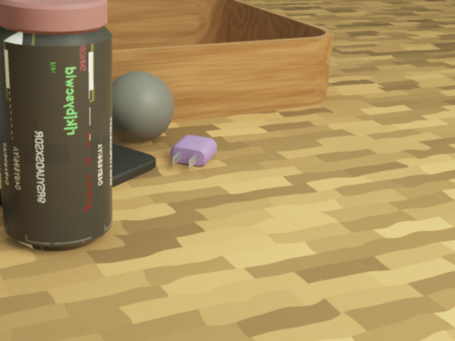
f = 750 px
What is the depth value of the jar at (55, 122)?
A. 0.39 metres
B. 0.15 metres
C. 0.24 metres
D. 0.09 metres
A.

delta depth the plug at (193, 151) vs the spot at (190, 235)?
A. 0.06 metres
B. 0.10 metres
B.

is the spot at (45, 35) more distant from the lens than the ball at (141, 106)
A. Yes
B. No
B.

Which is closest to the camera between the spot at (138, 106) and the spot at (49, 178)?
A. the spot at (49, 178)
B. the spot at (138, 106)
A.

Length of the straight line joining the spot at (136, 138) and the ball at (141, 106)?
A. 0.10 metres
B. 0.03 metres
C. 0.04 metres
D. 0.06 metres
B.

